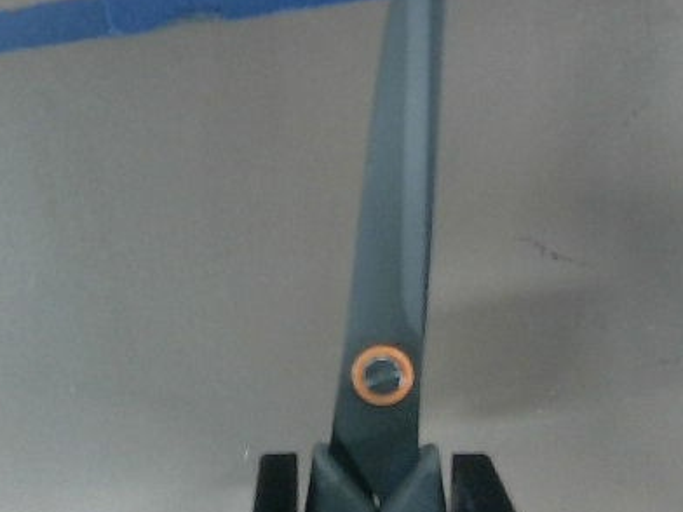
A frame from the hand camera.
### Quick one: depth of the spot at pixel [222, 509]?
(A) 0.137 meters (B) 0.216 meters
(B) 0.216 meters

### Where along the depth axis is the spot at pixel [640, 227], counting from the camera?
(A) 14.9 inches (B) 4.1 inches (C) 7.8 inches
(C) 7.8 inches

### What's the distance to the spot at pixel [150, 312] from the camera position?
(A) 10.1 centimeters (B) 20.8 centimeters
(B) 20.8 centimeters

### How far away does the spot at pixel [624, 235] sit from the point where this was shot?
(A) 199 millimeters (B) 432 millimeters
(A) 199 millimeters

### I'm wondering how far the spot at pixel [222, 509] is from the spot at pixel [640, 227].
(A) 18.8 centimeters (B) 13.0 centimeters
(B) 13.0 centimeters

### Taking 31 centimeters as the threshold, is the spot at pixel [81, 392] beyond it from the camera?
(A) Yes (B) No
(B) No

